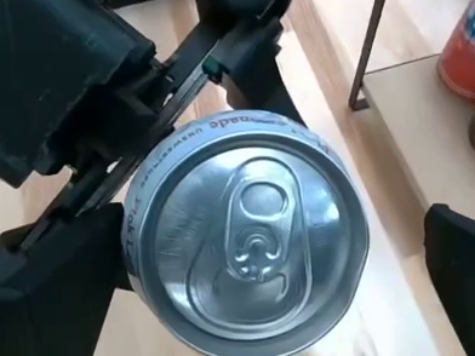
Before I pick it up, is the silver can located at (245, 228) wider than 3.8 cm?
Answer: yes
